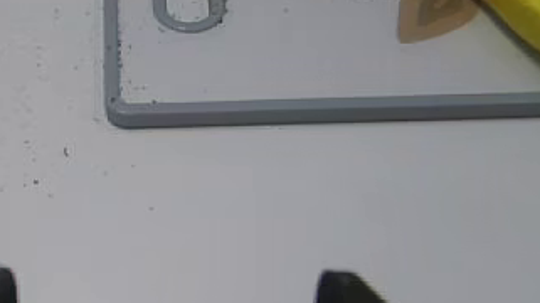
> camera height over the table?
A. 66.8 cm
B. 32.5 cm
B. 32.5 cm
